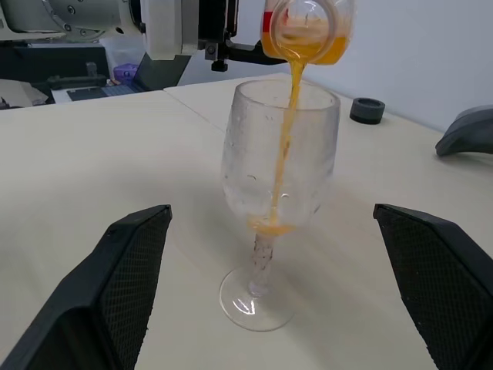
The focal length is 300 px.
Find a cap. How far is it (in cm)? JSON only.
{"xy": [367, 111], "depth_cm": 60.5}
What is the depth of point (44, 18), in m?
0.226
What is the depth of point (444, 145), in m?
0.481
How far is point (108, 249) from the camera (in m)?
0.069
